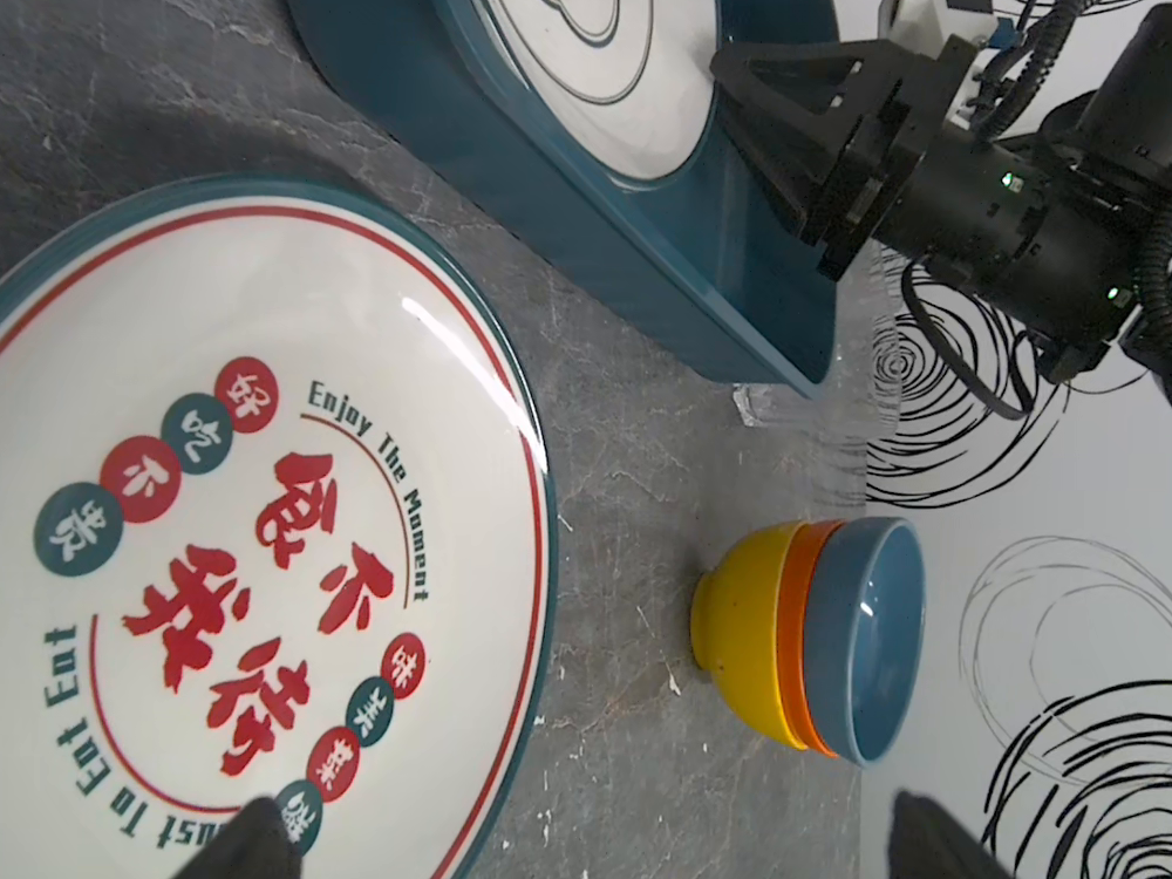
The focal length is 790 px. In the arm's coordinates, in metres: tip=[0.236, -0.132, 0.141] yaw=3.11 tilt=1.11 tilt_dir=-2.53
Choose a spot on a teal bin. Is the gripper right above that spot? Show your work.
Teal bin: pixel (527, 176)
Where the gripper would land: (56, 687)
Error right in the image ≈ 0.109 m
Error up in the image ≈ 0.127 m
Image right, in the arm's axes = (cos(yaw), sin(yaw)) = (cos(3.11), sin(3.11)) = (-1.000, 0.032)
Image up, in the arm's axes = (-sin(yaw), cos(yaw)) = (-0.032, -1.000)
Move = error right * image right + error up * image up = 0.109 * (-1.000, 0.032) + 0.127 * (-0.032, -1.000) = (-0.113, -0.124) m
Target = tip + move = (0.236, -0.132) + (-0.113, -0.124) = (0.123, -0.256) m
Length of the move = sqrt((-0.113)^2 + (-0.124)^2) = 0.168 m
Lined up (within 0.02 m)? 0.168 >= 0.02, so no
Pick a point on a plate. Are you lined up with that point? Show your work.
Plate: pixel (192, 577)
Where the gripper would land: (56, 687)
Error right in the image ≈ 0.029 m
Error up in the image ≈ 0.018 m
Image right, in the arm's axes = (cos(yaw), sin(yaw)) = (cos(3.11), sin(3.11)) = (-1.000, 0.032)
Image up, in the arm's axes = (-sin(yaw), cos(yaw)) = (-0.032, -1.000)
Move = error right * image right + error up * image up = 0.029 * (-1.000, 0.032) + 0.018 * (-0.032, -1.000) = (-0.030, -0.017) m
Target = tip + move = (0.236, -0.132) + (-0.030, -0.017) = (0.206, -0.149) m
Length of the move = sqrt((-0.030)^2 + (-0.017)^2) = 0.034 m
Lined up (within 0.02 m)? 0.034 >= 0.02, so no
